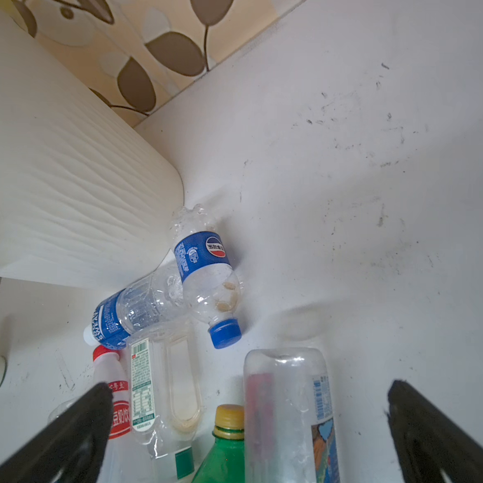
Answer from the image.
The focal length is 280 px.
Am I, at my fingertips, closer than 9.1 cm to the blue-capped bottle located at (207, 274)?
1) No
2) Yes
1)

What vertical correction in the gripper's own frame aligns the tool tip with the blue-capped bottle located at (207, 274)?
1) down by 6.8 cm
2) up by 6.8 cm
1)

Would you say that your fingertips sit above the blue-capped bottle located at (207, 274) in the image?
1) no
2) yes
1)

